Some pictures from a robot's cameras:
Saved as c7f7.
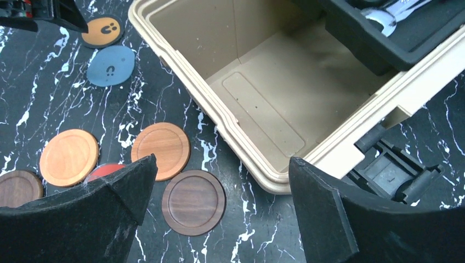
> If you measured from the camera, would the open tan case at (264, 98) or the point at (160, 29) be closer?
The point at (160, 29)
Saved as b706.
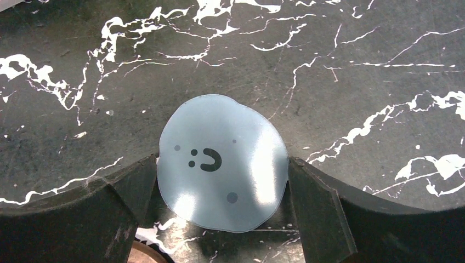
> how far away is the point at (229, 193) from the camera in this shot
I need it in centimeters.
14.9 cm
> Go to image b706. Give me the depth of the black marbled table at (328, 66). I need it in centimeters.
15.9 cm
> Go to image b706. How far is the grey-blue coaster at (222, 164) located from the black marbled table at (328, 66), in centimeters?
9.7 cm
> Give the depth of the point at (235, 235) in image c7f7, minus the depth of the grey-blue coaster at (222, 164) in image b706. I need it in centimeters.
16.5 cm
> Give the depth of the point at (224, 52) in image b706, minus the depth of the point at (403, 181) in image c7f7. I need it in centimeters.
-4.1 cm
